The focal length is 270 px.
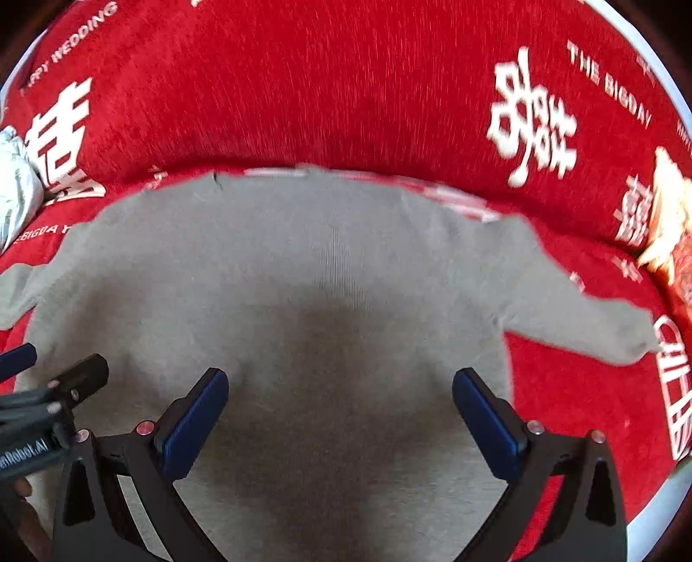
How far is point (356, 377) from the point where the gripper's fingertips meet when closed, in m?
0.015

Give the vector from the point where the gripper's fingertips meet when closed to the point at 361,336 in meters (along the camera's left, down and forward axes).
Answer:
(-0.012, -0.012, 0.027)

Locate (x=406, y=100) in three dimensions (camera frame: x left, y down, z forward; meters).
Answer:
(-0.075, -0.220, 0.234)

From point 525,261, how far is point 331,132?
0.255 metres

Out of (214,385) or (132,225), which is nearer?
(214,385)

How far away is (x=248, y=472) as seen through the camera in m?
0.103

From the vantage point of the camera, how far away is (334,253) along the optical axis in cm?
20.3

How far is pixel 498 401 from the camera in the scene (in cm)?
7.7

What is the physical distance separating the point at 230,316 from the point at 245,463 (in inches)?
3.56

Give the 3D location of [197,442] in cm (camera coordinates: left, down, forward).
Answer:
(5.1, 5.3, 7.4)

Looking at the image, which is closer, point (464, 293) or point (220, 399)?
point (220, 399)

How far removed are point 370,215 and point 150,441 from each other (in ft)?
0.777

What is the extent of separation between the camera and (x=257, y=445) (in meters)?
0.113

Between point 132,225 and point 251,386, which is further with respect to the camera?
point 132,225

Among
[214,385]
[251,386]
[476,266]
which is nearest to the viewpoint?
[214,385]

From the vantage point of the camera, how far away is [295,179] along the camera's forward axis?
0.294 m

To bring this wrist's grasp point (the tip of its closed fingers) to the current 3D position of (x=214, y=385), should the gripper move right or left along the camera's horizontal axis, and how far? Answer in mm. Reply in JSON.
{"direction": "left", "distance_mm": 52}

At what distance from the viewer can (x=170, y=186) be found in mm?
280

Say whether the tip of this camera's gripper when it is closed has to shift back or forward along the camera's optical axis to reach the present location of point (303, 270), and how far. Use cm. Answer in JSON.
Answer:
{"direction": "forward", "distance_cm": 6.0}

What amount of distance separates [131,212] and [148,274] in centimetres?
13.8

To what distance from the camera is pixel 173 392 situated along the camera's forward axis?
123 millimetres

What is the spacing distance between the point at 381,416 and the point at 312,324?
6.7cm

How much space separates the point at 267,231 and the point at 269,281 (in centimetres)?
6.0

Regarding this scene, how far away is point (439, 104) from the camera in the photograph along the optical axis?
23.3cm

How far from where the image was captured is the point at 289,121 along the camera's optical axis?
25.9cm

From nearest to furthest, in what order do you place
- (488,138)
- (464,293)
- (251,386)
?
(251,386), (464,293), (488,138)

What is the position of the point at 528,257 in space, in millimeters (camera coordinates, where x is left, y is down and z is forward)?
(-191, -38, 218)
